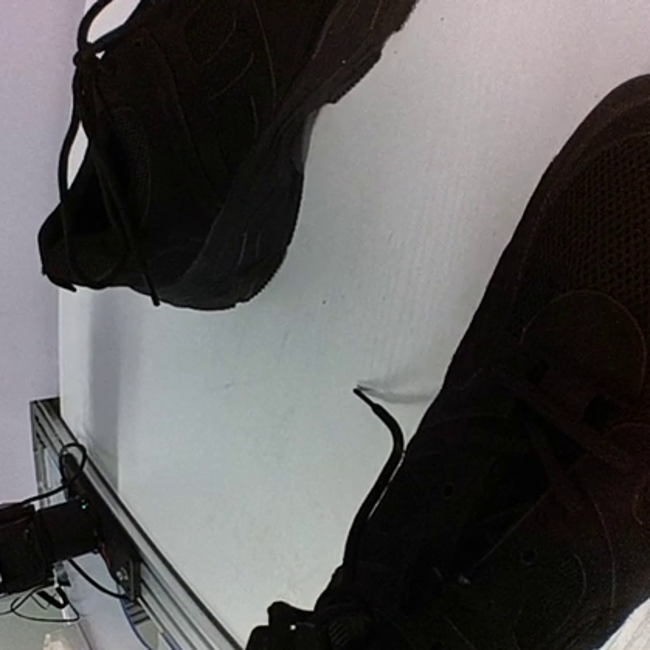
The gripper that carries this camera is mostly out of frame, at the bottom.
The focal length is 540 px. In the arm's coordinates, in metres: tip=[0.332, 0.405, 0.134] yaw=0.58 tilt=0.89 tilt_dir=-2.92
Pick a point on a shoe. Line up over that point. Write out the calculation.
Shoe: at (199, 96)
Where the gripper would land: (430, 561)
Offset right in the image ≈ -0.115 m
Offset up in the image ≈ 0.140 m
Image right, in the arm's axes = (cos(yaw), sin(yaw)) = (cos(0.58), sin(0.58)) = (0.836, 0.548)
Image up, in the arm's axes = (-sin(yaw), cos(yaw)) = (-0.548, 0.836)
Move = offset right · image right + offset up · image up = -0.115 · (0.836, 0.548) + 0.140 · (-0.548, 0.836) = (-0.173, 0.054) m
New position = tip + move = (0.332, 0.405) + (-0.173, 0.054) = (0.159, 0.459) m
Distance to move = √((-0.173)² + 0.054²) = 0.181 m
Lined up already (within 0.02 m)? 0.181 ≥ 0.02, so no
